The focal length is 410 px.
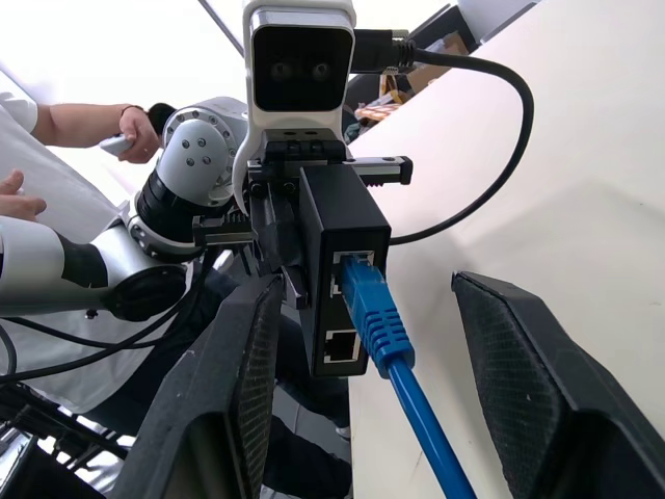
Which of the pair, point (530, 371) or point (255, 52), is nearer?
point (530, 371)

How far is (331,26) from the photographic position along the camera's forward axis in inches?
5.70

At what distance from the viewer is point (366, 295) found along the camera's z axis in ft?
0.334

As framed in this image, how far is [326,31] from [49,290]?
0.246 m

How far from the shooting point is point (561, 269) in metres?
0.223

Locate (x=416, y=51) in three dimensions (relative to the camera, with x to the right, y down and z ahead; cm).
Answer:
(3.7, -8.2, 16.9)

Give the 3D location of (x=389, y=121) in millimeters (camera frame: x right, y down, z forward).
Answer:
(95, -197, 628)

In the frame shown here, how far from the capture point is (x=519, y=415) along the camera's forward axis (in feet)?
0.226

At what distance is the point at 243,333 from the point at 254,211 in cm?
9.9

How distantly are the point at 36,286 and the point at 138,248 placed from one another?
70 mm

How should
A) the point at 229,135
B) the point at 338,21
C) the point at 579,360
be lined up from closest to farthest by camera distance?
the point at 579,360, the point at 338,21, the point at 229,135

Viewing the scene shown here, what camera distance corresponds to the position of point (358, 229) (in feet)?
0.379

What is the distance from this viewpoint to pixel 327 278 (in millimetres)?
122

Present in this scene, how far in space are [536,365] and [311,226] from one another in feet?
0.255

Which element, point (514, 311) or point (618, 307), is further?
point (618, 307)

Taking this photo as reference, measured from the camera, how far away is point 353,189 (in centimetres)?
13.4

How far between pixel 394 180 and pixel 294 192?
0.078 metres

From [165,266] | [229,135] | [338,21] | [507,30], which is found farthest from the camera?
[507,30]

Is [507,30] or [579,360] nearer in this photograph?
[579,360]

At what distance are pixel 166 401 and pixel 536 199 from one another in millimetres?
274

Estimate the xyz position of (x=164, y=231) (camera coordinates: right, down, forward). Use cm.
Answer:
(-11.8, -1.3, 29.6)

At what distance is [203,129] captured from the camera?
0.248m

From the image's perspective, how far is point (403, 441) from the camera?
20.9 centimetres
